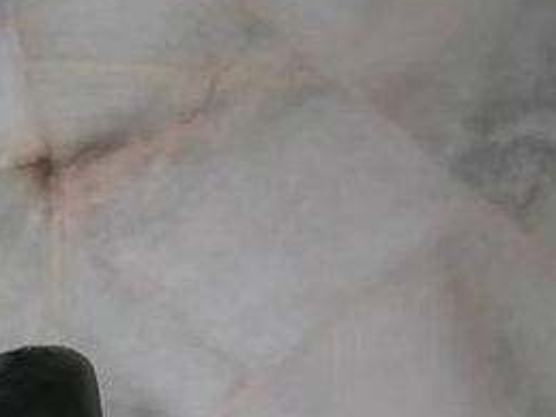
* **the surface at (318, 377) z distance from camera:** 26.5 inches
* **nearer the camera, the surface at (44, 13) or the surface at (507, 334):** The surface at (507, 334)
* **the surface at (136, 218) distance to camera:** 28.9 inches
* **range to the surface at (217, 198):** 28.4 inches
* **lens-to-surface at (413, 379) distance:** 25.9 inches
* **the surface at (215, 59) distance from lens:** 29.5 inches
